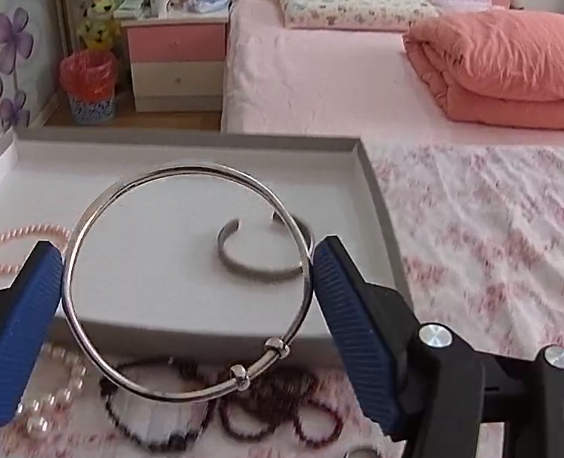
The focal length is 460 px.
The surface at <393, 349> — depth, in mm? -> 84 millimetres
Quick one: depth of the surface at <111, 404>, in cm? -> 22.1 centimetres
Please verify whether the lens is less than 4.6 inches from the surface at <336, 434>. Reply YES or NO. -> NO
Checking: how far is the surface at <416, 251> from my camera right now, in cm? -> 33.0 centimetres
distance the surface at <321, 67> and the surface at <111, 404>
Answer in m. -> 1.295 metres
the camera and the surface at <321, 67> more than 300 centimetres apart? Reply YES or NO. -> NO
